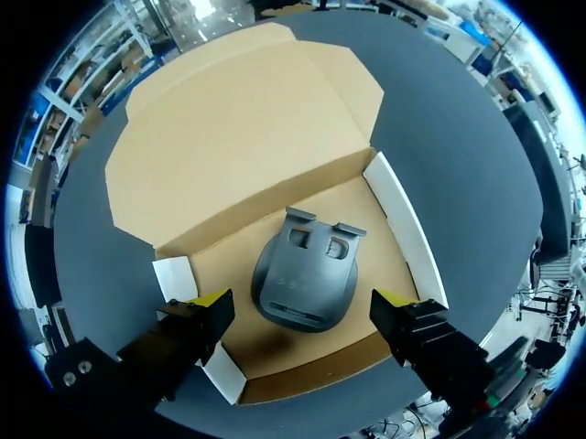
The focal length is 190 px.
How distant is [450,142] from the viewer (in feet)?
0.580

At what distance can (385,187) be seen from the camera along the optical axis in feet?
0.483

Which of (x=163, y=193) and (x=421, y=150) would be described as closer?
(x=163, y=193)

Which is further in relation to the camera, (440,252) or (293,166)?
(440,252)

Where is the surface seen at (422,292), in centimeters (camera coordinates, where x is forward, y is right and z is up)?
(14.4, 11.1, -6.1)

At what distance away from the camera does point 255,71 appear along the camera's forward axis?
0.125m

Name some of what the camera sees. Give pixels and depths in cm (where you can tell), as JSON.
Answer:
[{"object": "box", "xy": [239, 138], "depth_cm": 12.6}, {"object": "bench", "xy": [459, 138]}, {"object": "dark grey stand", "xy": [304, 283], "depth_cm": 13.5}]

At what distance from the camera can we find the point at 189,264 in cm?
15.6

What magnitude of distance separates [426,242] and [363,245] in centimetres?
5.5

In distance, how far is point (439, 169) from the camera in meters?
0.171

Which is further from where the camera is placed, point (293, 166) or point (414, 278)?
point (414, 278)

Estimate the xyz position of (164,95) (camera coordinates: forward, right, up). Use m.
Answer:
(0.120, -0.135, 0.129)

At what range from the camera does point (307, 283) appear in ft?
0.442

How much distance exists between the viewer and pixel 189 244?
14.1cm

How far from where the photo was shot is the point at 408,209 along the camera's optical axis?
12.9 centimetres

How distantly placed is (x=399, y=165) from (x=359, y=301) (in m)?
0.137

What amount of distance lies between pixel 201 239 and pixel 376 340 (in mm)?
173

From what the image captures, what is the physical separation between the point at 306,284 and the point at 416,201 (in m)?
0.133
